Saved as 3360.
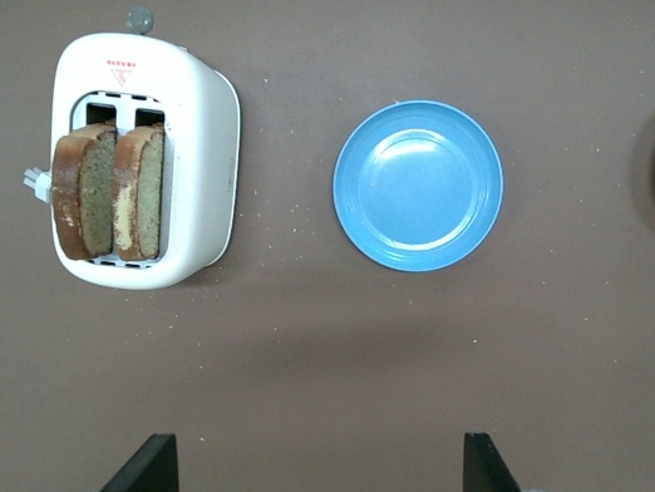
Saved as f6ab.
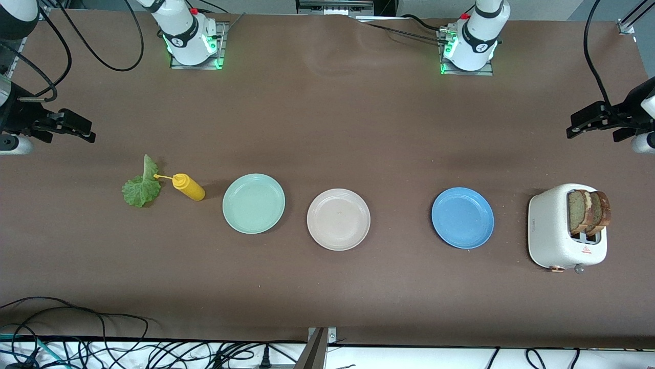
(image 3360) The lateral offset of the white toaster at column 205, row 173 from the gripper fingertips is 12 centimetres left.
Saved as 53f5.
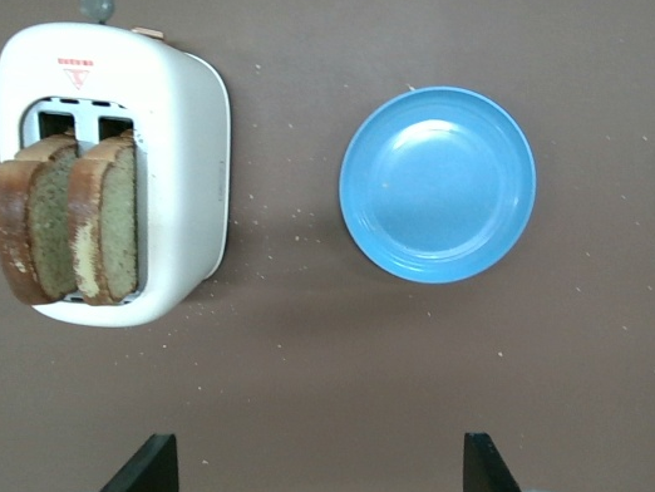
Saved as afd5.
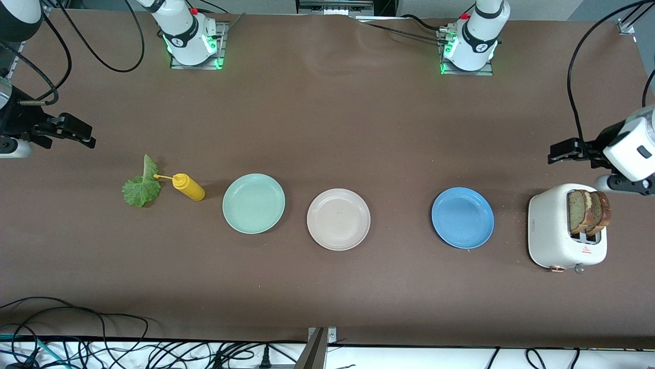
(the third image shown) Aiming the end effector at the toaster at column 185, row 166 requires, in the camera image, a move up.
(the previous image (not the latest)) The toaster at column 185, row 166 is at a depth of 36 centimetres.
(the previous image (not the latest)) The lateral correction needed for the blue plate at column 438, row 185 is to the right.
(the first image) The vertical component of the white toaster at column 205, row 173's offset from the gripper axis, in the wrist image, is 12 centimetres up.
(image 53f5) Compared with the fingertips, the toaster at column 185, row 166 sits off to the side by 12 centimetres left.
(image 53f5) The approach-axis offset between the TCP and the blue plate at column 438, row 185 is 36 centimetres.
